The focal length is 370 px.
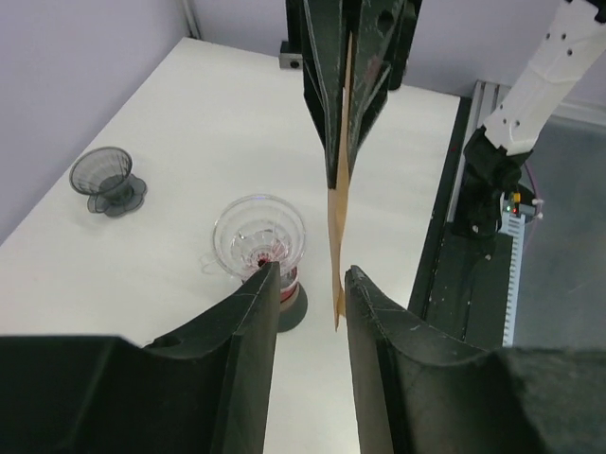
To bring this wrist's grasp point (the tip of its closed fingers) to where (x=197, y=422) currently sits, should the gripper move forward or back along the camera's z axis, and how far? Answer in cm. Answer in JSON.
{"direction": "back", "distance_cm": 9.2}

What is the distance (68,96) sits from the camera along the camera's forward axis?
0.706 metres

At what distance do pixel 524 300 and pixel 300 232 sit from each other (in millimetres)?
394

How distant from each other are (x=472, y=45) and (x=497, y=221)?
1.279 feet

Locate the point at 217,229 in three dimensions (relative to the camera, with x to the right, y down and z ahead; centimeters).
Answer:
(-10.0, 0.2, 40.9)

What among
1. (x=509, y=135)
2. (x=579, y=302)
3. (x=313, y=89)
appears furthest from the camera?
(x=579, y=302)

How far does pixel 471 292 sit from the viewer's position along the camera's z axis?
0.579 meters

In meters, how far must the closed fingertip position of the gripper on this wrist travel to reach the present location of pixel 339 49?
0.107

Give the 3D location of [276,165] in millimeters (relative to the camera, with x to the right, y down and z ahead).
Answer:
(-62, -123, 726)

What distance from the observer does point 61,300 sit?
0.599m

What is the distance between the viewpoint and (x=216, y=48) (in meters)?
0.922

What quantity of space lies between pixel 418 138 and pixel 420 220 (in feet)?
0.645

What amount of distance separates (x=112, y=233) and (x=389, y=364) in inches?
27.53

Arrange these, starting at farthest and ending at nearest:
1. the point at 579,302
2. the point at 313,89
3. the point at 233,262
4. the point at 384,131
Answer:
the point at 384,131
the point at 579,302
the point at 233,262
the point at 313,89

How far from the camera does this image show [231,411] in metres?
0.067

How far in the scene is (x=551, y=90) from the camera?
0.450 meters

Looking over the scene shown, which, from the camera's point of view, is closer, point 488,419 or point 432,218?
point 488,419

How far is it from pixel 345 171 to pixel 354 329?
0.094 m

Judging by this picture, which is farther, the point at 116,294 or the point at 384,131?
the point at 384,131

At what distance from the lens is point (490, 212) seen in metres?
0.635

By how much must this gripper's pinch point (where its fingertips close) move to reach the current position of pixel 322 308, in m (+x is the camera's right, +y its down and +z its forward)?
(0.022, 0.107, 0.428)

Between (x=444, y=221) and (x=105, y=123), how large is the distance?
73.6 centimetres

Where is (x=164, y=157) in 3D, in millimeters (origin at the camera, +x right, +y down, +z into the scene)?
(-290, -142, 745)

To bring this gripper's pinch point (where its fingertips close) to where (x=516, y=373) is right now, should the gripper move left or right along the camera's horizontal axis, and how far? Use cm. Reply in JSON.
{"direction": "right", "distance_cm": 1.7}

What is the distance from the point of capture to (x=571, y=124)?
754mm

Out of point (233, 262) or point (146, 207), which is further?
point (146, 207)

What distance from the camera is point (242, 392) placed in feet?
0.254
